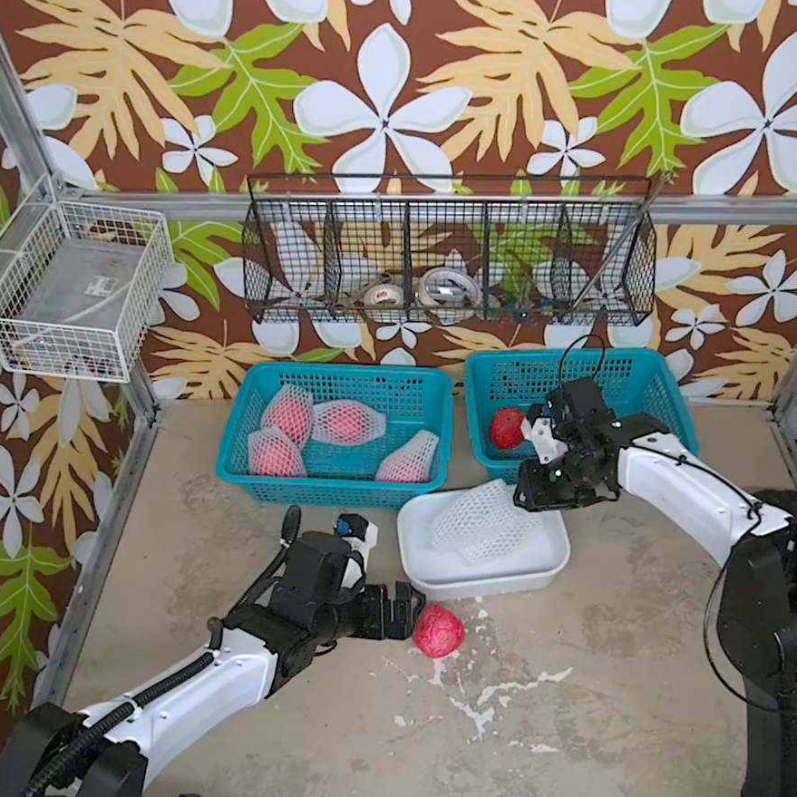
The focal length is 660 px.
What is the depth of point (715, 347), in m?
1.176
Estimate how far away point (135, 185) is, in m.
0.937
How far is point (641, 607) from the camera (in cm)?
98.0
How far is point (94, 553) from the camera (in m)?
1.080
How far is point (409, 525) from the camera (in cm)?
100.8
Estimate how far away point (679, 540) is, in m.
1.052
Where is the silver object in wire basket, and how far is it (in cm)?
(446, 289), 98.4 cm
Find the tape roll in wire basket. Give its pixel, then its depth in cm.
(383, 296), 97.6 cm
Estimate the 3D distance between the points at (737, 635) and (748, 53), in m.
0.704
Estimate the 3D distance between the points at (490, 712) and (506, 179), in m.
0.739
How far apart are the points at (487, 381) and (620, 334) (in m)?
0.245
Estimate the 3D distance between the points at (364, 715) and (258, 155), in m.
0.770
